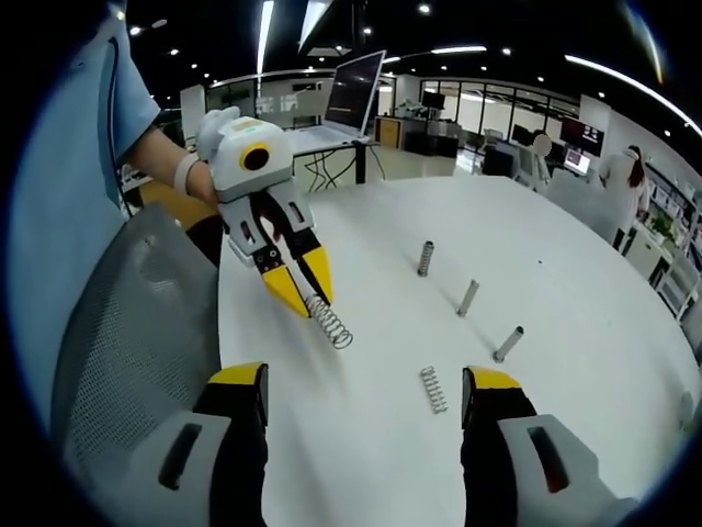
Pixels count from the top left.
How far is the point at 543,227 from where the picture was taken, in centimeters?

The depth is 52.0 centimeters.

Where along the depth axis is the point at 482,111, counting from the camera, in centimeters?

Close to 417.0 centimeters.

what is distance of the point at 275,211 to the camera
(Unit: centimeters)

It's 21.0 centimeters away.

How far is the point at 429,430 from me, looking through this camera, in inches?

Approximately 7.0 inches.

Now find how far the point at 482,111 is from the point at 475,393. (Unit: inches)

Somewhere around 251.1 inches.

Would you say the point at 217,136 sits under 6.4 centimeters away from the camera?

No.

